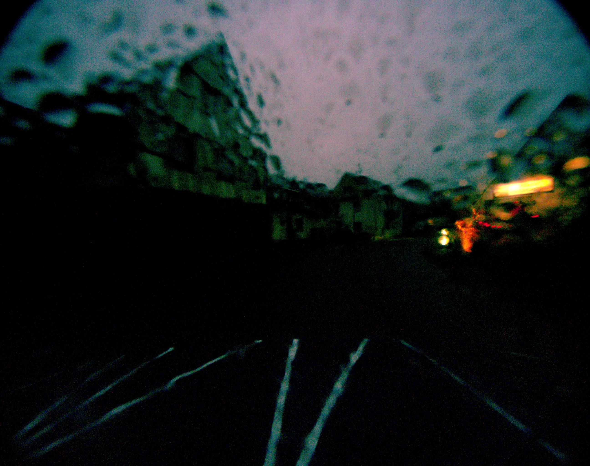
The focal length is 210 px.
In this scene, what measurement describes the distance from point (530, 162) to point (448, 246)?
8.23 m

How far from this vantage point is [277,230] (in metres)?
18.6

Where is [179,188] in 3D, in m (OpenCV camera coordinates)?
(-3.51, -1.41, 6.24)

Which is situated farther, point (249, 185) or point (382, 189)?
point (382, 189)

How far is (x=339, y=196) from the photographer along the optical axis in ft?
113

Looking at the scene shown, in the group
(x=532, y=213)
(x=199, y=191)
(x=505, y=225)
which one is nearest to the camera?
(x=199, y=191)

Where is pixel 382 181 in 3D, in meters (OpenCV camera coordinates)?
(16.63, -10.34, 40.11)

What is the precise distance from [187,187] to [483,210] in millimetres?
15978

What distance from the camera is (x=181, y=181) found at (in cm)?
630

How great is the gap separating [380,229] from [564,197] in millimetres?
21153

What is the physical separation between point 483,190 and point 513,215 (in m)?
2.01

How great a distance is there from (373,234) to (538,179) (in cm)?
2016

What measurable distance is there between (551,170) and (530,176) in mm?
726

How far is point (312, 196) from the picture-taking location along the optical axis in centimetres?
3016

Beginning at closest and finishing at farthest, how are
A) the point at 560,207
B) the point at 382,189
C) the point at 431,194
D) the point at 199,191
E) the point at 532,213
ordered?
the point at 199,191, the point at 560,207, the point at 532,213, the point at 382,189, the point at 431,194

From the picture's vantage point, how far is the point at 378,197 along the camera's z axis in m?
30.8

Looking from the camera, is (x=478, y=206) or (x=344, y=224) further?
(x=344, y=224)

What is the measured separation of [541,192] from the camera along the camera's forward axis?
1058 cm

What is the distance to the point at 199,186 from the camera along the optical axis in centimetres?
692

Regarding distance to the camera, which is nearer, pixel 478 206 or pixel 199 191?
pixel 199 191

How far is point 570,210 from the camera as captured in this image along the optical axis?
9861mm

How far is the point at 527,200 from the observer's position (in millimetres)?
10962

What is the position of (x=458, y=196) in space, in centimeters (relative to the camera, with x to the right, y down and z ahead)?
(3537, -857, 4518)
